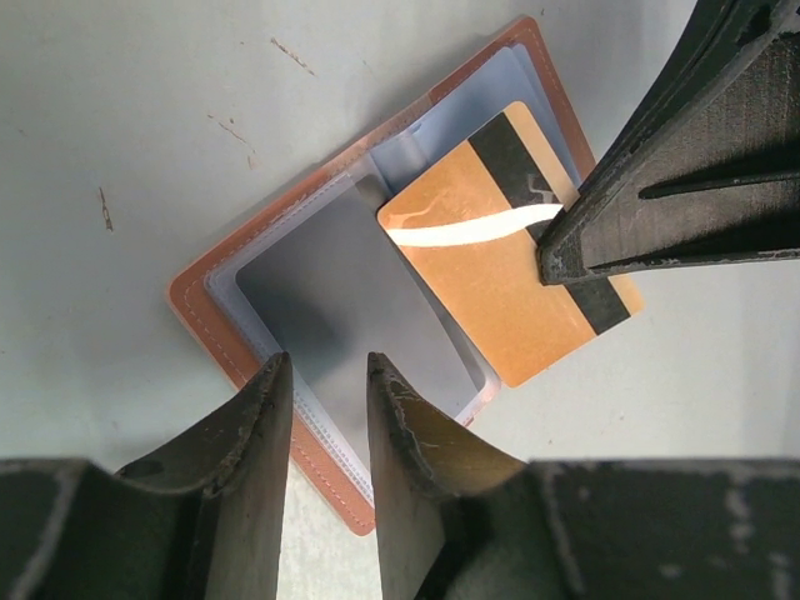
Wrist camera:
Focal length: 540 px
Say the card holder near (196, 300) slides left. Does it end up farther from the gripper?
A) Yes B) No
A)
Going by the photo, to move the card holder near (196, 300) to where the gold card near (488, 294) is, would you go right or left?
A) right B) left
A)
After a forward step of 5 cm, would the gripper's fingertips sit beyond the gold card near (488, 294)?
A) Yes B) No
A)
